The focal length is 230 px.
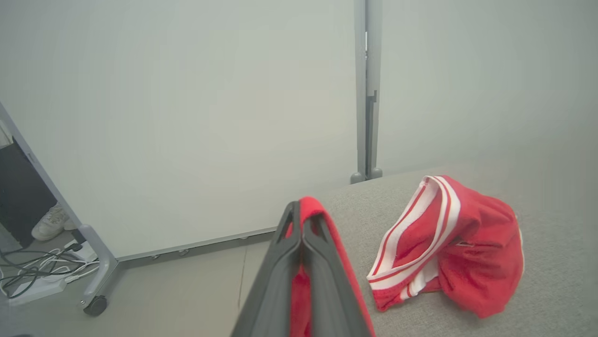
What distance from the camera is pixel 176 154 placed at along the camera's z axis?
68.8cm

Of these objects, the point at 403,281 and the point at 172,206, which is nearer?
the point at 403,281

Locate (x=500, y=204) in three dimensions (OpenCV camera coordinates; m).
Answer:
(0.199, 0.017, 0.221)

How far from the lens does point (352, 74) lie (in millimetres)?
657

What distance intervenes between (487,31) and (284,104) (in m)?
0.63

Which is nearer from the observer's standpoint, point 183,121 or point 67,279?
point 183,121

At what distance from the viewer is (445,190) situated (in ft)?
0.77

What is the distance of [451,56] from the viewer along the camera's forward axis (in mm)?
665

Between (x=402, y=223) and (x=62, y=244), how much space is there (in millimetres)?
1580

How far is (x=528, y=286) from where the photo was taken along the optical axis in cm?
24.1

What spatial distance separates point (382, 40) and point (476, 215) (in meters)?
0.61

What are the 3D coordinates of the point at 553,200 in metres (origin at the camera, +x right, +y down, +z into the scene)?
(0.406, 0.019, 0.347)

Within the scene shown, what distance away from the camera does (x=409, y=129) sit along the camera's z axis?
0.77 metres

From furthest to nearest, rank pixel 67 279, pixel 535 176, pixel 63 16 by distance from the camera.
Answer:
pixel 67 279
pixel 63 16
pixel 535 176

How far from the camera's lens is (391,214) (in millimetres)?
393

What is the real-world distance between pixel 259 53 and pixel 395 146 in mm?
521

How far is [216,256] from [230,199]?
0.862 ft

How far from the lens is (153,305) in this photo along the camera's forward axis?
731mm

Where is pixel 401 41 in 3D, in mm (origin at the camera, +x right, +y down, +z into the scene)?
(286, -409, 632)

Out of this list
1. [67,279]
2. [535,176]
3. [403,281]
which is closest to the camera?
[403,281]

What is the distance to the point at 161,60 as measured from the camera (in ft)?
1.87

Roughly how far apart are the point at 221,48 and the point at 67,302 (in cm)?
102.0
